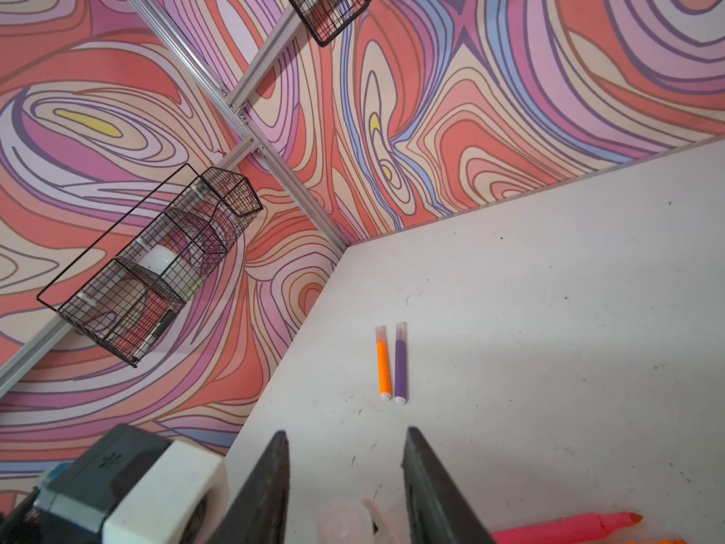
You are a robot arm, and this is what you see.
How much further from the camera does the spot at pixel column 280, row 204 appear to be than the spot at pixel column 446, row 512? 756 mm.
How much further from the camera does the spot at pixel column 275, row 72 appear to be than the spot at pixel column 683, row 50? 254 mm.
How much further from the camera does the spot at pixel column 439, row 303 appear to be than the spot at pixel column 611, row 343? 187 mm.
